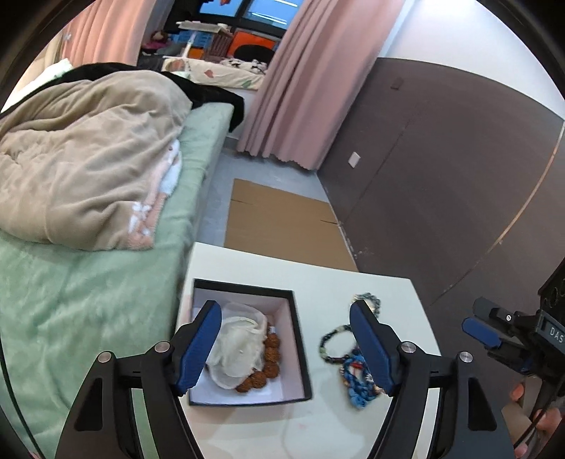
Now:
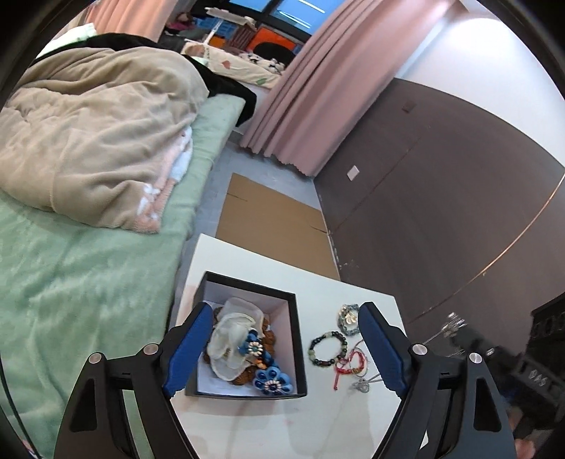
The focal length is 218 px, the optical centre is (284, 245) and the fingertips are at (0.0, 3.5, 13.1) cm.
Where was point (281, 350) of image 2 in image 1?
[286, 352]
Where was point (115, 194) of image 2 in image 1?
[105, 217]
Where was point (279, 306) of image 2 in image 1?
[279, 305]
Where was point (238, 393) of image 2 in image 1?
[241, 401]
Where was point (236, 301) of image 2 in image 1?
[232, 306]
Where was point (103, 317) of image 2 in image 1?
[106, 336]
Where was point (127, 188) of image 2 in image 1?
[117, 209]
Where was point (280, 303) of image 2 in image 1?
[280, 302]
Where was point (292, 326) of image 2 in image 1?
[294, 325]
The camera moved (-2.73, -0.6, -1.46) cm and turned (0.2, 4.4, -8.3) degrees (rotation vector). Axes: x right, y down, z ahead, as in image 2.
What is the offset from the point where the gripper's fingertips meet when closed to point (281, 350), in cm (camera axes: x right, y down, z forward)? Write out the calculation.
Match in image 1: (286, 352)
Lens distortion: too large to triangulate
Estimated depth ~ 21.8 cm
Right of the camera ~ -0.2 cm
Down from the camera ~ 11.5 cm
Offset = (right, down, depth) - fingertips = (-0.2, 11.5, 21.8) - (0.0, 3.5, 13.1) = (-0.2, 8.0, 8.7) cm
Would closing now pinch that exact spot? no
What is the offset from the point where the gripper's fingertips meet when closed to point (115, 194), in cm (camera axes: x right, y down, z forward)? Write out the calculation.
Match in image 1: (105, 217)
Lens distortion: too large to triangulate
Estimated depth ~ 20.9 cm
Right of the camera ~ -21.3 cm
Down from the camera ~ -6.4 cm
Offset = (right, down, depth) - fingertips = (-21.3, -6.4, 20.9) - (0.0, 3.5, 13.1) = (-21.3, -9.9, 7.8) cm
Would closing now pinch that exact spot? no
